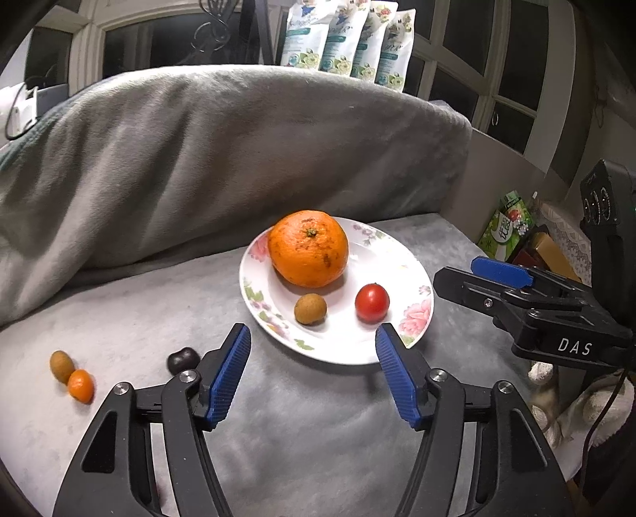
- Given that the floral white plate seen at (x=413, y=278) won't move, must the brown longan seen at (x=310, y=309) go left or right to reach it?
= right
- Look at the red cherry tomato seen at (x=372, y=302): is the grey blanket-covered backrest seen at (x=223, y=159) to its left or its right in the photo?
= left
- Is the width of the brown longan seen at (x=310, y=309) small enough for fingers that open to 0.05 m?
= Yes.
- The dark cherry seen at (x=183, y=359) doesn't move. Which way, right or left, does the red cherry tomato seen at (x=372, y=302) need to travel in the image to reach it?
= left
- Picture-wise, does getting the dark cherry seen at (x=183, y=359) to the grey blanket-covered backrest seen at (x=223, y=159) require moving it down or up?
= up
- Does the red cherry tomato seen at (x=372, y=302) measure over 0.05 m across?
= No.
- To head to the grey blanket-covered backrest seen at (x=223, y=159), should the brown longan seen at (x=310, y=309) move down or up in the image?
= up
